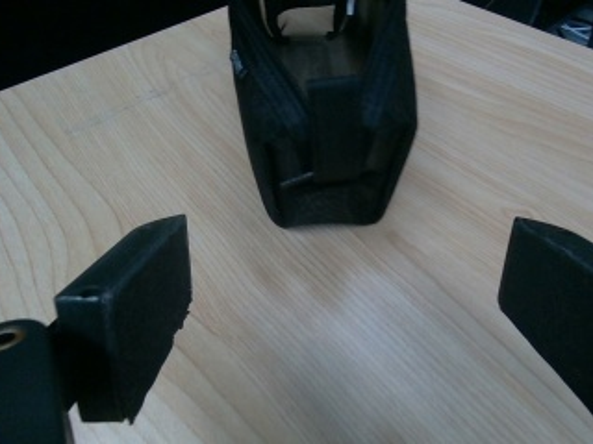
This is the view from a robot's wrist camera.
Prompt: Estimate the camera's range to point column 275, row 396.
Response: The distance from the camera to point column 275, row 396 is 0.151 metres.

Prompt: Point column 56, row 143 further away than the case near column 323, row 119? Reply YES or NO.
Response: YES

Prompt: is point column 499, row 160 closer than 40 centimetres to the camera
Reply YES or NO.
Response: YES

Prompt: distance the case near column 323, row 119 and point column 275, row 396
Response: Between the case near column 323, row 119 and point column 275, row 396, the distance is 0.104 metres.

